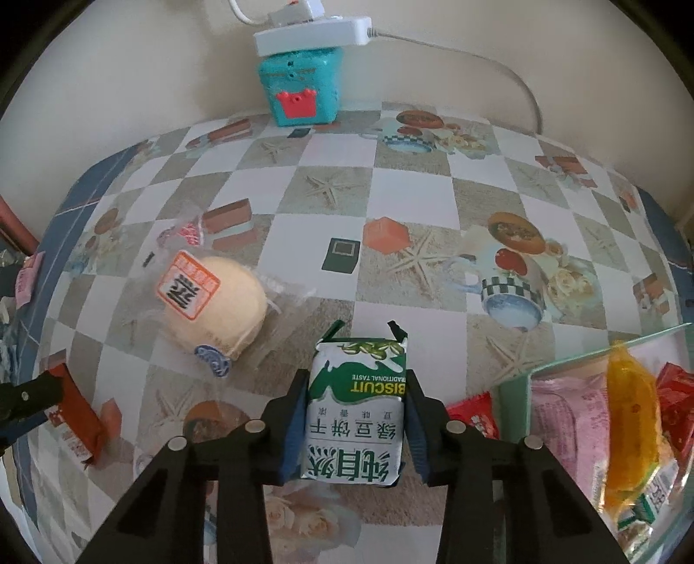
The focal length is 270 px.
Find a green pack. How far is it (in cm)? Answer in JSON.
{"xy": [355, 412], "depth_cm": 9.8}
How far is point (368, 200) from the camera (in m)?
0.186
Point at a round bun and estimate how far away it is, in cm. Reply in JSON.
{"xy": [227, 324], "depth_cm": 11.5}
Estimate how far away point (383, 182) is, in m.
0.194
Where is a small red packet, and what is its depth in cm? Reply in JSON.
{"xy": [473, 410], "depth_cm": 11.8}
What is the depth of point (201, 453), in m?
0.066
